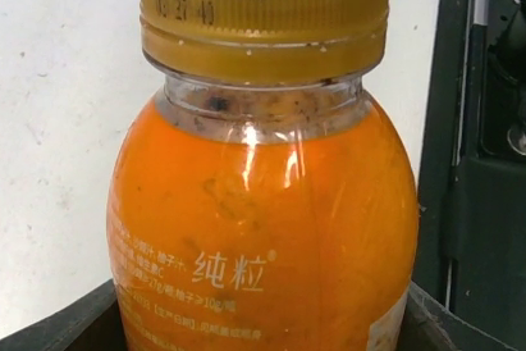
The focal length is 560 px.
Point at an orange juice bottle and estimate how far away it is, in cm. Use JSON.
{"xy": [263, 205], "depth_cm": 8.2}
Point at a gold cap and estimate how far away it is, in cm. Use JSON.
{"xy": [263, 4], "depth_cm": 7.1}
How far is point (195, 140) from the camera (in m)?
0.084
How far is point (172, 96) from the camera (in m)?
0.087
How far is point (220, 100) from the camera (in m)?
0.082
